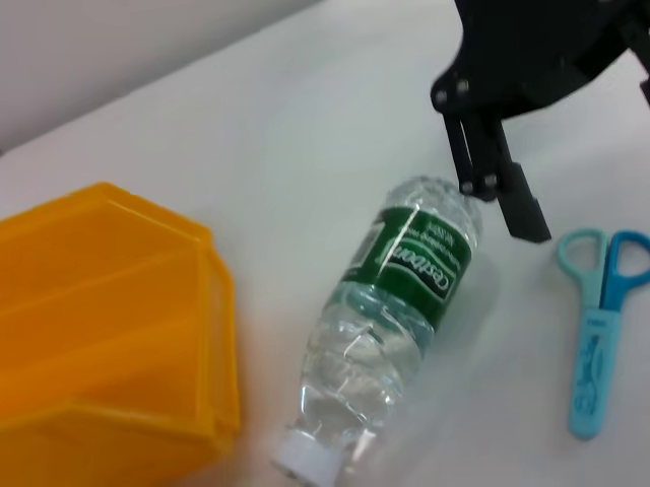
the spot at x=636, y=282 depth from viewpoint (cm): 33.6
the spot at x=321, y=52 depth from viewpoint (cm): 59.4
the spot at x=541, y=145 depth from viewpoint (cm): 42.6
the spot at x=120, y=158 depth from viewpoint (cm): 59.0
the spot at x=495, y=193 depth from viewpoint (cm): 29.0
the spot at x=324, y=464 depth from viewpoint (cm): 29.2
